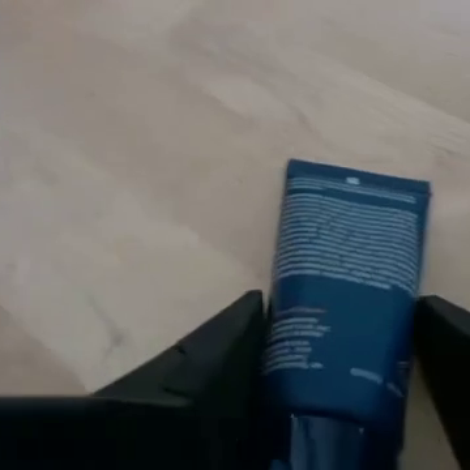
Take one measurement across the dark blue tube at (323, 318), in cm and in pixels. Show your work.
True size ≈ 3.1 cm
Edge pixels: (269, 313), (413, 328)
Size in the image = √((413 - 269)² + (328 - 313)²) = 145 px
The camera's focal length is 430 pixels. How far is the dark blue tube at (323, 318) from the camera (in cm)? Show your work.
Depth = focal length · true size / size in the image = 430 · 3.1 / 145 = 9.2 cm
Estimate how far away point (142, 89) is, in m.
0.14
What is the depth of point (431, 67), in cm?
14.9
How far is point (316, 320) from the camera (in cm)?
8.7
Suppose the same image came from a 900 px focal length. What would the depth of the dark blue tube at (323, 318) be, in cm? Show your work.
Depth = focal length · true size / size in the image = 900 · 3.1 / 145 = 19.2 cm
